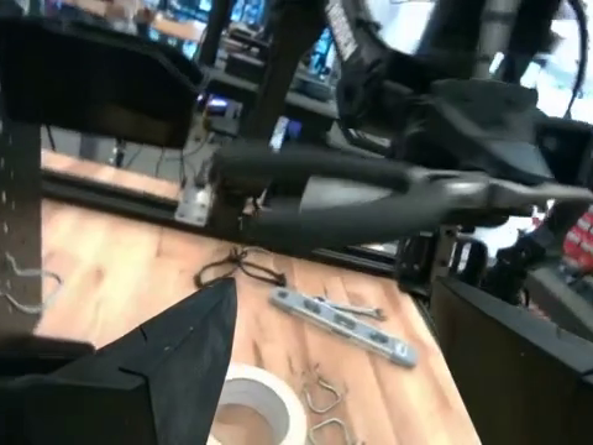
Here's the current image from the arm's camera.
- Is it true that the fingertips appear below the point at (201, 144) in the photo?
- yes
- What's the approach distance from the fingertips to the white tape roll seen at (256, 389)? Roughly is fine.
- 232 millimetres
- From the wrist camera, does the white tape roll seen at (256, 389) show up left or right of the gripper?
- left
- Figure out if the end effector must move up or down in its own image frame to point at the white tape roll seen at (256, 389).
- down
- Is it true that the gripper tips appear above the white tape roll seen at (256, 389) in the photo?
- yes
